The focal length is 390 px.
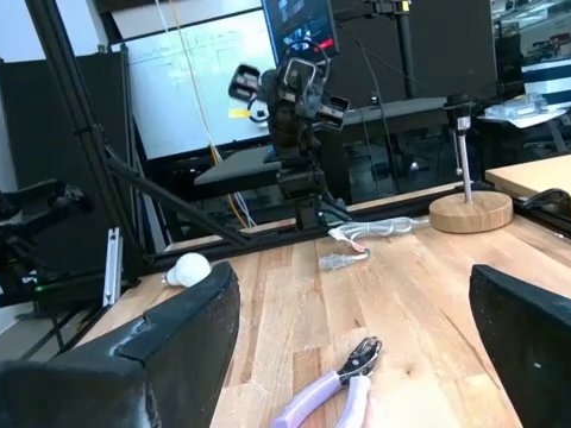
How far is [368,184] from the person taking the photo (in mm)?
1176

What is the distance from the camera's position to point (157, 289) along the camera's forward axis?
0.706 m

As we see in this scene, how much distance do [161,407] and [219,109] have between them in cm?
309.3

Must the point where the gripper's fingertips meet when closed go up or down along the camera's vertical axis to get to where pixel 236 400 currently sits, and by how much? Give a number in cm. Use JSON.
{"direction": "down", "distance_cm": 16.0}

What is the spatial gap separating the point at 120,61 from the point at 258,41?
0.964 m

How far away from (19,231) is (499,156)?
2.582 meters

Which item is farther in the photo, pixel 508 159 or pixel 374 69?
pixel 508 159

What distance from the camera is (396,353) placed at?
0.377 m

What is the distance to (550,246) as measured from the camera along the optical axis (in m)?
0.504

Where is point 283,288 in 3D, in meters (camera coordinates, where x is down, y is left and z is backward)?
(0.113, 0.001, -0.585)

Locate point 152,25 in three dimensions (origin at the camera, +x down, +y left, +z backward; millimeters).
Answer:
(-1424, 992, -2998)

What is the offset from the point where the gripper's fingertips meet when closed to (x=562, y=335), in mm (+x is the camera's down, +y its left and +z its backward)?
(3, -30, 43)

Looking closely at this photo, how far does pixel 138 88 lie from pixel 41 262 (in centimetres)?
247.0

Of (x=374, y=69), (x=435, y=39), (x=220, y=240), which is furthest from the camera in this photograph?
(x=435, y=39)

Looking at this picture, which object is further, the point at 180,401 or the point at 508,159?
the point at 508,159

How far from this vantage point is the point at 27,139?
1.837 meters

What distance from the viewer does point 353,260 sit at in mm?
620

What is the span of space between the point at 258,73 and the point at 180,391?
58.7cm

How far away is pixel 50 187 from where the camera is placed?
779 millimetres

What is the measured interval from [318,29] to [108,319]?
3.116ft

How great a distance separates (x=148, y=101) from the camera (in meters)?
3.021

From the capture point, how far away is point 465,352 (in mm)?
353

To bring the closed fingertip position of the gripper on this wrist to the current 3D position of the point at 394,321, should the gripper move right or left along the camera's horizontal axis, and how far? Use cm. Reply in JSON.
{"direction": "right", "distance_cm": 10.5}

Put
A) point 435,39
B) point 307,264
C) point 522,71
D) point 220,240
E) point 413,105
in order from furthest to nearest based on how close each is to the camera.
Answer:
point 435,39 > point 522,71 > point 413,105 > point 220,240 > point 307,264

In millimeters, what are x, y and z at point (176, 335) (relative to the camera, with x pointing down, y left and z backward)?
(22, 19, -70)

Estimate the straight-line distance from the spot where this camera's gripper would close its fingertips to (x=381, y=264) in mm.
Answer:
494

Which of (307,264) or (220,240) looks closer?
(307,264)
